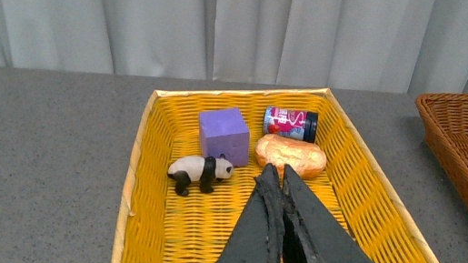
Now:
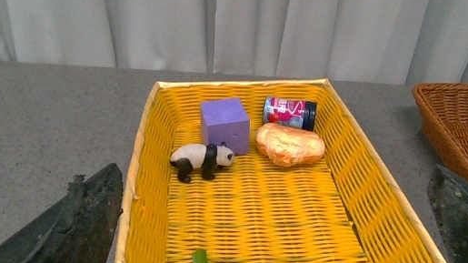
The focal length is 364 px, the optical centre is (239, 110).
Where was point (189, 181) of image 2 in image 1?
[187, 194]
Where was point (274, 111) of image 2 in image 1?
[275, 122]
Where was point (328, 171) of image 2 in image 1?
[329, 184]
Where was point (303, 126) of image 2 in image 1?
[303, 138]
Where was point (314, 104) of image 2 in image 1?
[316, 114]
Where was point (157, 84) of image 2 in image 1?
[155, 92]
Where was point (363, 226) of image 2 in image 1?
[365, 243]
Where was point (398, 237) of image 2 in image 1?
[402, 256]
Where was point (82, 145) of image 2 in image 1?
[77, 155]
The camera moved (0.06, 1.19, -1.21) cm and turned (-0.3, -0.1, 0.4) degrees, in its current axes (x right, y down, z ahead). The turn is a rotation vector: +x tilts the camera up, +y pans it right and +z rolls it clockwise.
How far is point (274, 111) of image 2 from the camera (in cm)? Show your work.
Same point in image 1: (275, 122)
Lens distortion: small
Corrected for the turn = (275, 122) rotated by (0.3, 0.1, -0.4) degrees = (276, 120)
Disparity in y = 120 - 111 = 9 px, too small to triangulate
Estimated depth ≈ 53.7 cm
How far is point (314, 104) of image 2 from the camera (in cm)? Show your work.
Same point in image 1: (316, 114)
Lens distortion: small
Corrected for the turn = (316, 114) rotated by (0.3, 0.1, -0.4) degrees = (317, 112)
Disparity in y = 112 - 104 = 8 px, too small to triangulate
Estimated depth ≈ 53.9 cm
